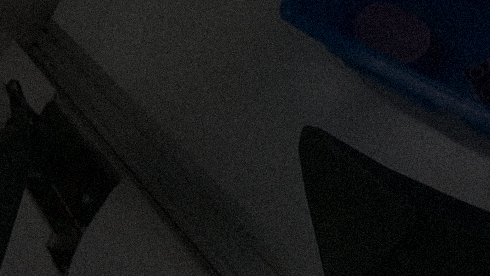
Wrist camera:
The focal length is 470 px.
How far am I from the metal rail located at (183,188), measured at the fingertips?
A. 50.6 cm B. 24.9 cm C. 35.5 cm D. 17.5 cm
C.
